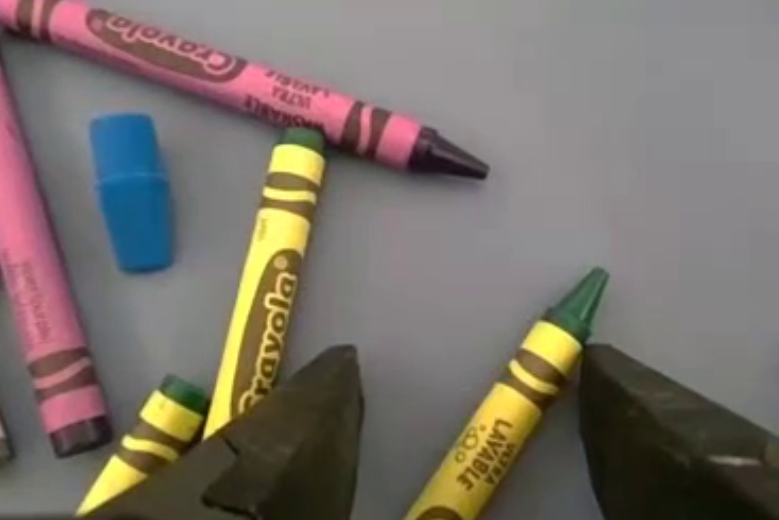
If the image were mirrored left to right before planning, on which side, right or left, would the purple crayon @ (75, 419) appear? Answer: Right.
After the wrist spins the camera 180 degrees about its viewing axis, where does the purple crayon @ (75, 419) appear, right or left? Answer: Right.
